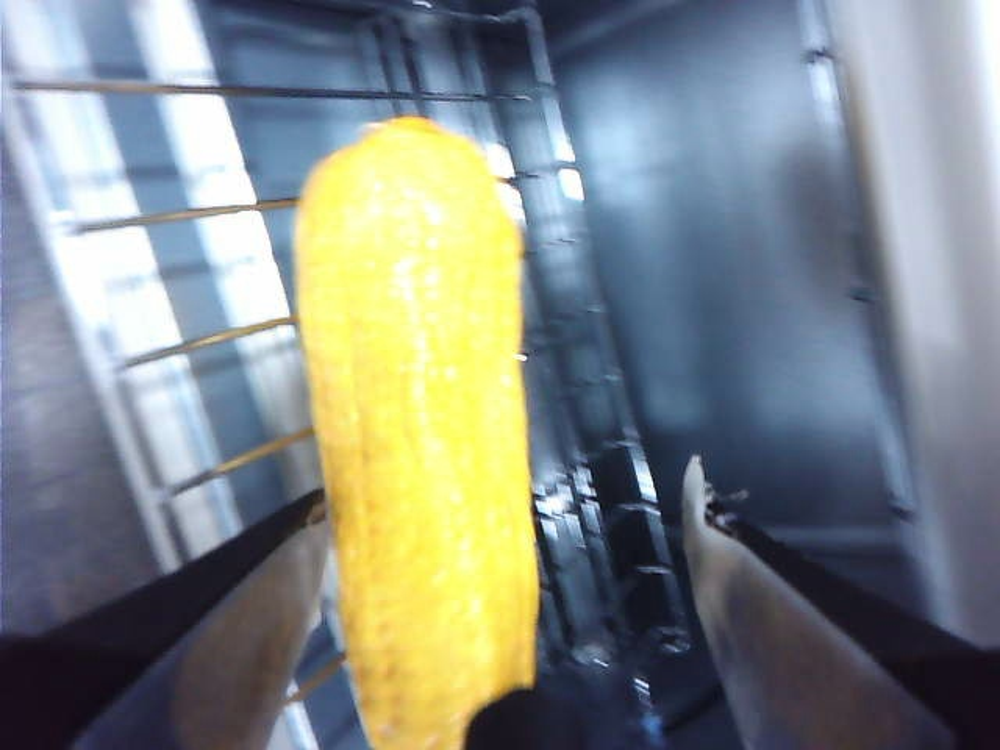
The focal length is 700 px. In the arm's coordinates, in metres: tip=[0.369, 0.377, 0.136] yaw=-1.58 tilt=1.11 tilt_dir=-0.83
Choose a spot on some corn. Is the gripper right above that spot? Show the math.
Corn: pixel (414, 392)
Spot straight below the gripper: (506, 509)
Error right in the picture ≈ -0.021 m
Error up in the picture ≈ 0.020 m
Picture right, in the arm's axes = (cos(yaw), sin(yaw)) = (cos(-1.58), sin(-1.58)) = (-0.009, -1.000)
Picture up, in the arm's axes = (-sin(yaw), cos(yaw)) = (1.000, -0.009)
Move = error right · picture right + error up · picture up = -0.021 · (-0.009, -1.000) + 0.020 · (1.000, -0.009) = (0.020, 0.021) m
Goal = tip + move = (0.369, 0.377) + (0.020, 0.021) = (0.389, 0.398) m
Distance to move = √(0.020² + 0.021²) = 0.029 m
Lined up (within 0.02 m)? 0.029 ≥ 0.02, so no
